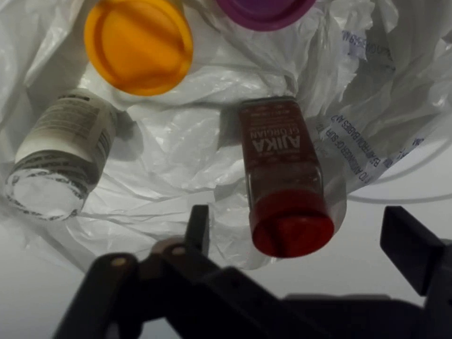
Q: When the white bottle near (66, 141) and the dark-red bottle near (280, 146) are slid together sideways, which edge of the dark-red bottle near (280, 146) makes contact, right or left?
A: left
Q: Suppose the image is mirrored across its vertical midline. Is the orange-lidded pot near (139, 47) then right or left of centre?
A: right
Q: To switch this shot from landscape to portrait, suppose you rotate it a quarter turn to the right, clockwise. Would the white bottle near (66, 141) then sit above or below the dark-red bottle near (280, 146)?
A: above
